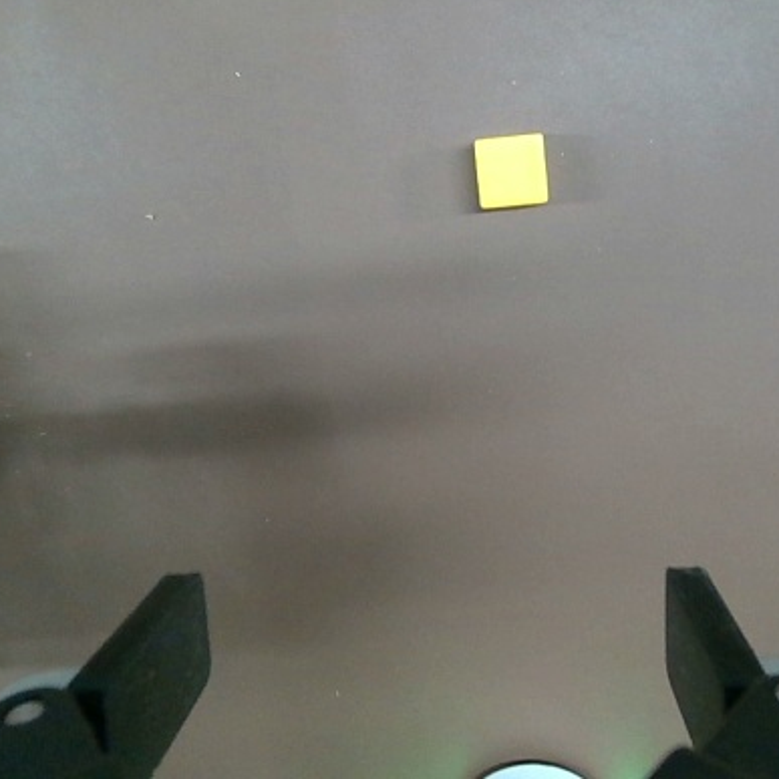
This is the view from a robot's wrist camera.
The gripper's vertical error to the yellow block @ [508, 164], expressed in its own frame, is 4.3 in up.
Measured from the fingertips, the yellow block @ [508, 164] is 17.2 in away.
